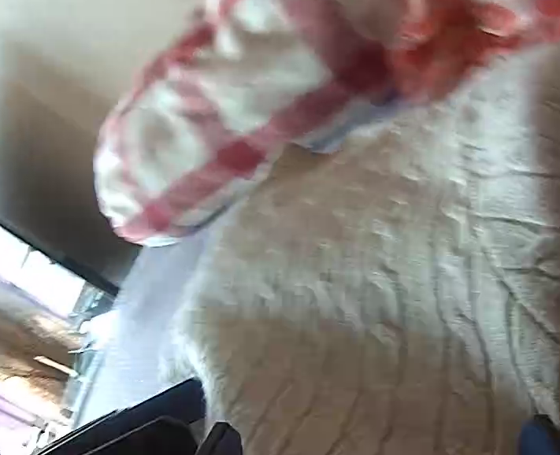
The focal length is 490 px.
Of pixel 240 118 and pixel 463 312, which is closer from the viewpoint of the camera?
pixel 463 312

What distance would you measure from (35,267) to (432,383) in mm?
3196

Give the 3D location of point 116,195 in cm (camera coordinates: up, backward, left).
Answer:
(3.8, -50.2, 17.6)

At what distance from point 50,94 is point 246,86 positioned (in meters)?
0.528

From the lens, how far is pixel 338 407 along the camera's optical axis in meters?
0.140

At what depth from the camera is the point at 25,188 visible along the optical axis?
36.61 inches

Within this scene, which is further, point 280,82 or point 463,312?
point 280,82

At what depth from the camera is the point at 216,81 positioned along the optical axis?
34.2 centimetres

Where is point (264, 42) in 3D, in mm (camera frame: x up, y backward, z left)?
(125, -313, 15)

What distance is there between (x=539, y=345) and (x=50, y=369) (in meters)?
3.002

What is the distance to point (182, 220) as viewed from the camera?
18.26 inches

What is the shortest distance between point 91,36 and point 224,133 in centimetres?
35.3

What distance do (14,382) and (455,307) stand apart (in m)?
3.109

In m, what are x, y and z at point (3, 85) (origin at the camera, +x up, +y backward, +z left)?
(0.259, -0.723, 0.488)

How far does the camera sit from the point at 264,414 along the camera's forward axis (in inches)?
6.04

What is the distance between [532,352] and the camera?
0.103 m

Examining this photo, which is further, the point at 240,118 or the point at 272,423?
the point at 240,118

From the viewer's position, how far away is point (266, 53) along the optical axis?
0.316m

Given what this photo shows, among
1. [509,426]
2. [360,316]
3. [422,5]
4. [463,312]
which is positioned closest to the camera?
[509,426]

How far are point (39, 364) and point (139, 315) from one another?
2.587 meters

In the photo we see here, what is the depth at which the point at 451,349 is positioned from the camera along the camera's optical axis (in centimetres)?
12.5

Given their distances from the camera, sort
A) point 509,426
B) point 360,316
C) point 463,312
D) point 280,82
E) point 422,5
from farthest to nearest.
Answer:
point 280,82 → point 422,5 → point 360,316 → point 463,312 → point 509,426

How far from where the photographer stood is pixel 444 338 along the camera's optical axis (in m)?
0.128
